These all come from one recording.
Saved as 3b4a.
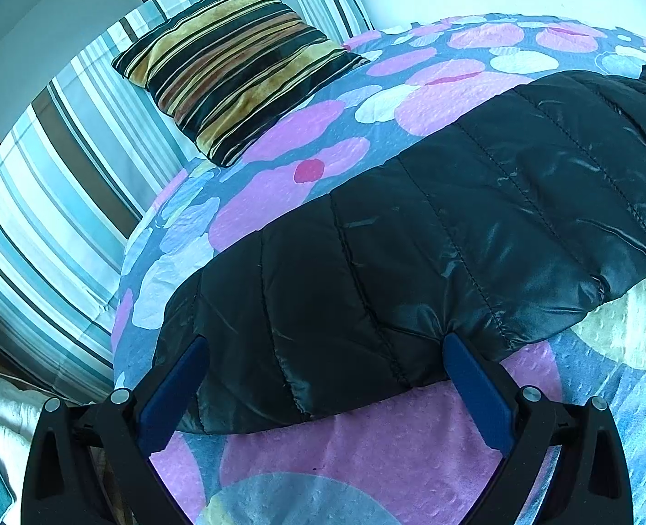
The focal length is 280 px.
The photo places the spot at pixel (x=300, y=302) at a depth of 0.130 m.
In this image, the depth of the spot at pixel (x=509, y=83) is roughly 0.201 m.
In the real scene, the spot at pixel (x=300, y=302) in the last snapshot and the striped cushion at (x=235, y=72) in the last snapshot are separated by 0.497 m, point to point.
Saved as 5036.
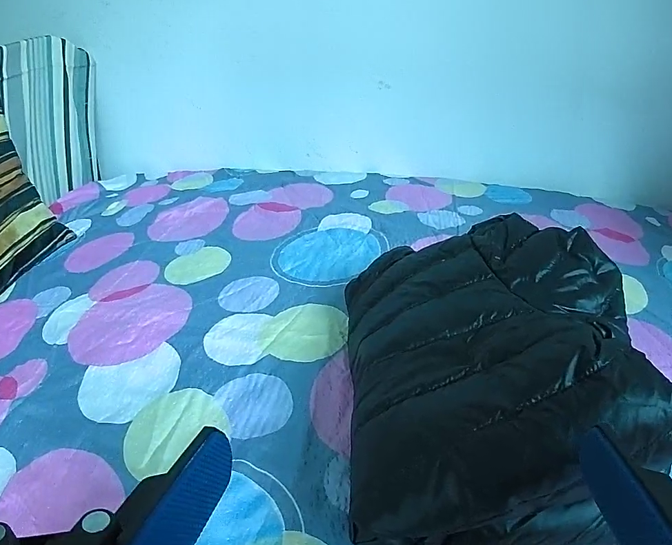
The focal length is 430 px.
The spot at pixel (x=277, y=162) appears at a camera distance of 0.935 m.
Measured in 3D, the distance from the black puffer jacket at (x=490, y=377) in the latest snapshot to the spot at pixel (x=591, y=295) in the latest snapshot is 0.130 m.
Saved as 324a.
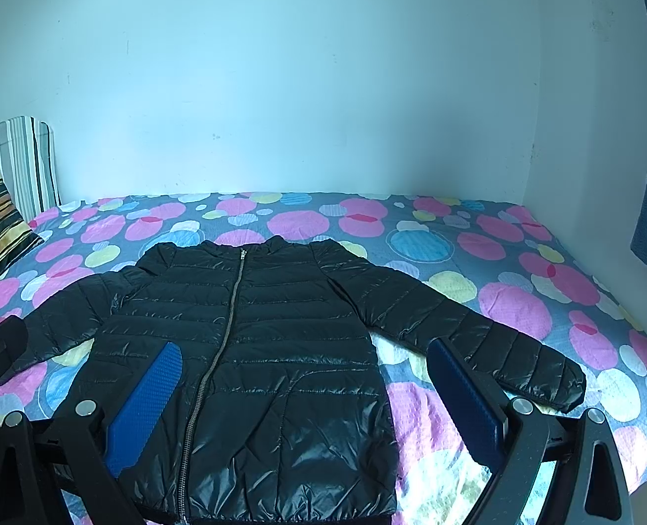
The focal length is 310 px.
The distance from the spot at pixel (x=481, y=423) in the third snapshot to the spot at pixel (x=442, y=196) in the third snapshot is 1.008 m.
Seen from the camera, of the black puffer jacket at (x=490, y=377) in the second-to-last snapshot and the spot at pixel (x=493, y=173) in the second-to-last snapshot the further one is the spot at pixel (x=493, y=173) in the second-to-last snapshot.
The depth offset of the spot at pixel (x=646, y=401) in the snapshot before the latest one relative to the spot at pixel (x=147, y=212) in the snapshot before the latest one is -0.629 m.
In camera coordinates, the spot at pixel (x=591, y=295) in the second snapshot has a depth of 0.272 m.
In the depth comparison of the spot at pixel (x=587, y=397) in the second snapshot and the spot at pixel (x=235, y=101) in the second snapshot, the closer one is the spot at pixel (x=587, y=397) in the second snapshot.
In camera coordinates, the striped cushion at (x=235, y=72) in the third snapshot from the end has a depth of 0.421 m.
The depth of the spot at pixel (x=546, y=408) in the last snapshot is 0.300 m.
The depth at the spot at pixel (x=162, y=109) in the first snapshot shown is 0.420 m.
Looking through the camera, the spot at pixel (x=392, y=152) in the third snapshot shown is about 0.903 m away.
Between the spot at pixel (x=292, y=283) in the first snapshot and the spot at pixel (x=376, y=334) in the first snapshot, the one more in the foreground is the spot at pixel (x=376, y=334) in the first snapshot.
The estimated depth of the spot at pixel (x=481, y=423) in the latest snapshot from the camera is 0.070 m.
